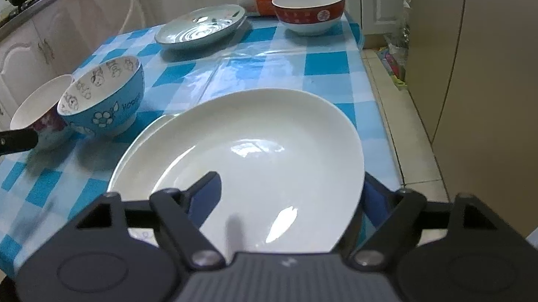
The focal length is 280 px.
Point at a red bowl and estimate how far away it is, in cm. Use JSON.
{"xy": [307, 11], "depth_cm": 35.3}
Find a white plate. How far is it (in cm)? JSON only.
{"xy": [285, 152], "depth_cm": 18.6}
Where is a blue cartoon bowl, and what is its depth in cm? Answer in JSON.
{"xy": [101, 103], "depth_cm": 22.4}
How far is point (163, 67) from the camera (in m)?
0.394
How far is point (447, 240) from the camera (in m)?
0.056
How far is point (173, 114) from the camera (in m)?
0.296
